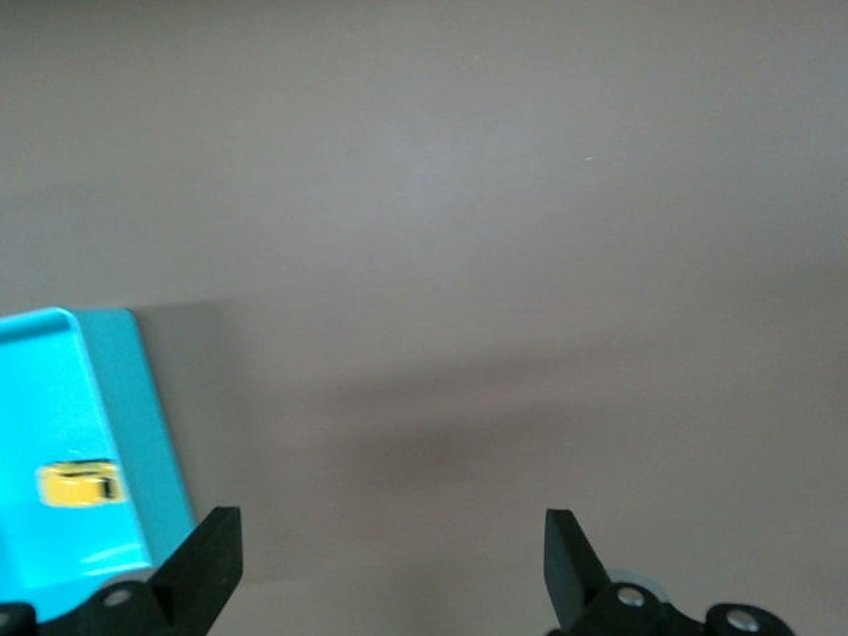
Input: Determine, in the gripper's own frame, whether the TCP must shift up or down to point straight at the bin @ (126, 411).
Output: You'd move down.
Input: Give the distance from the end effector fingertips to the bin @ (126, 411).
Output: I estimate 44.6 cm.
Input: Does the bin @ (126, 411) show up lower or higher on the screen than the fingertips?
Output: In the picture, the bin @ (126, 411) appears higher than the fingertips.
